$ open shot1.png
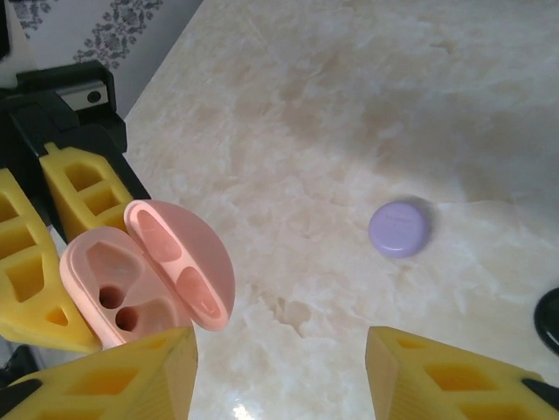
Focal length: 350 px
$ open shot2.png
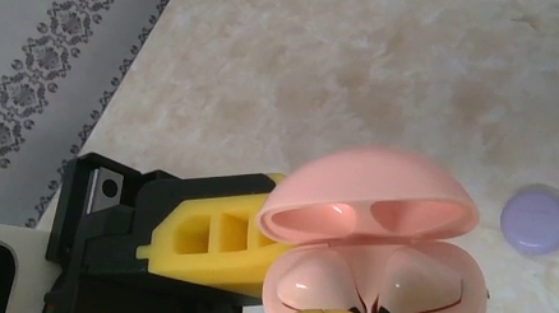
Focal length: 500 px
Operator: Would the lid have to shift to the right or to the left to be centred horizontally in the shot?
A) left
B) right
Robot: A)
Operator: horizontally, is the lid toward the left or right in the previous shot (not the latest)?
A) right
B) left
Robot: B)
